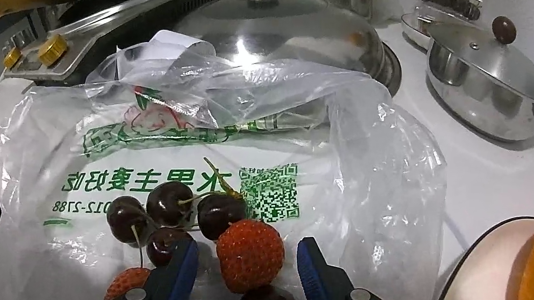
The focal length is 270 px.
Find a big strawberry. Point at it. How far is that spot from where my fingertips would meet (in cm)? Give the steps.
Where the fingertips would meet: pixel (249, 248), depth ~ 12.9 cm
Big strawberry: pixel (249, 249), depth ~ 11.1 cm
Forward = object depth - fingertip depth = 11.1 - 12.9 = -1.8 cm
Right of the fingertips ~ 0.0 cm
Down from the fingertips ~ -0.5 cm
Distance = sqrt(forward**2 + right**2 + down**2) = sqrt((-1.8)**2 + 0.0**2 + (-0.5)**2) = 1.9 cm
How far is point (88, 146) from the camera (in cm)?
21.2
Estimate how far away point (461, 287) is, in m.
0.095
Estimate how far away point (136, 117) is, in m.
0.206
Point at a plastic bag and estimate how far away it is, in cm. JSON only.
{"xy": [364, 177], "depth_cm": 12.1}
